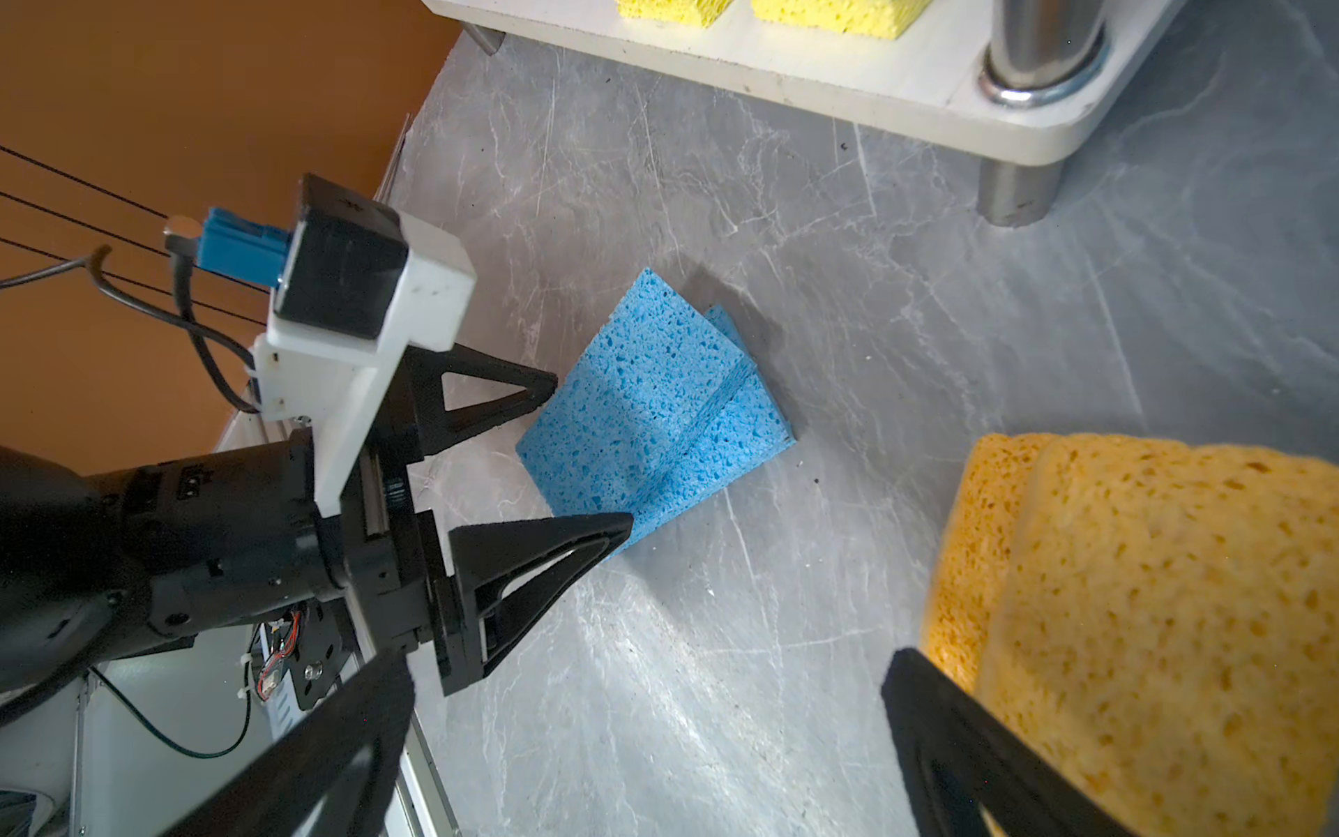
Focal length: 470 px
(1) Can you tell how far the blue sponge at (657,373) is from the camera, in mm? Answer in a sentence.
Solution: The range from the camera to the blue sponge at (657,373) is 226 millimeters.
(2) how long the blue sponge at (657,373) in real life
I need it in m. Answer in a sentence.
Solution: The object referred to as the blue sponge at (657,373) is roughly 0.118 meters long.
